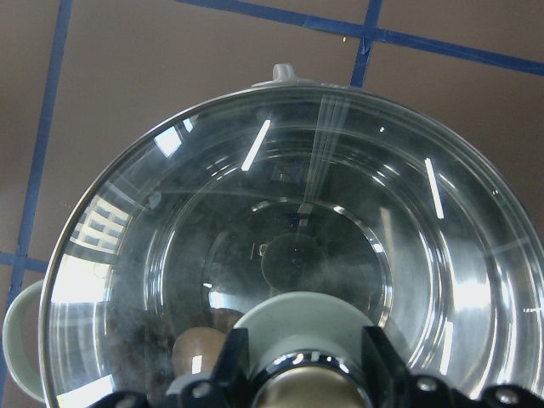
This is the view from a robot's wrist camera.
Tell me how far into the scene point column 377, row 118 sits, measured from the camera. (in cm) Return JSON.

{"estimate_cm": 19.5}

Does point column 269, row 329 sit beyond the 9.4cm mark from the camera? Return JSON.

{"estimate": true}

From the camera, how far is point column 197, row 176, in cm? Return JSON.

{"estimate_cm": 21.8}

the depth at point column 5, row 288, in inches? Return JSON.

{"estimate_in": 12.8}

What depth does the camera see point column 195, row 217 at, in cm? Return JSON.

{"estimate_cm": 24.3}

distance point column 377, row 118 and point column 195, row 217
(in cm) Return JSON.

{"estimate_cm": 12.2}

